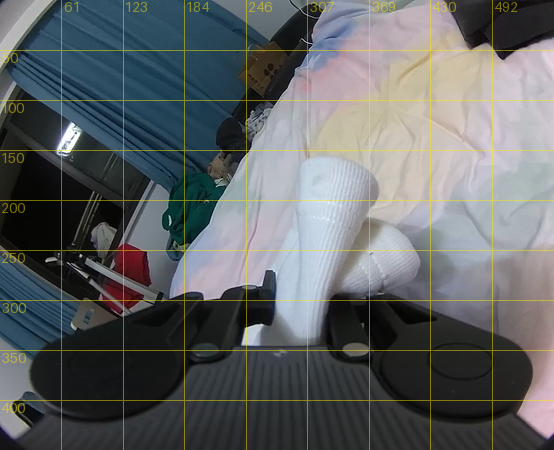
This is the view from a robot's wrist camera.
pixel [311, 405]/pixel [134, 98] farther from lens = pixel [134, 98]
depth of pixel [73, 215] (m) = 1.5
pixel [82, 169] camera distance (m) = 1.5
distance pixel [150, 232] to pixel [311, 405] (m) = 1.8
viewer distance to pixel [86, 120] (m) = 1.2
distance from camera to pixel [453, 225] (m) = 0.2
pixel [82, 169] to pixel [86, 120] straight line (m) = 0.4
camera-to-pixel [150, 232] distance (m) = 1.6
